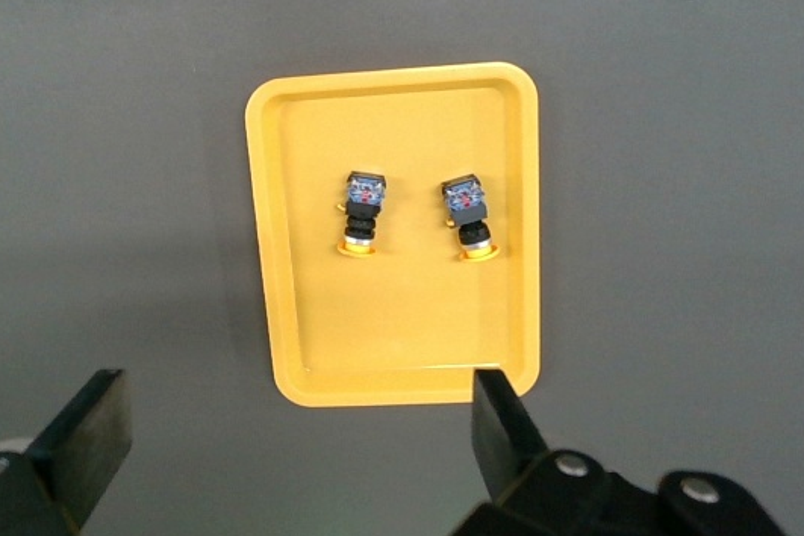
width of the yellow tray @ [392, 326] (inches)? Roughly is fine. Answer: 10 inches or so.
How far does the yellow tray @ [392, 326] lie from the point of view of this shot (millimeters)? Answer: The depth is 605 millimeters.
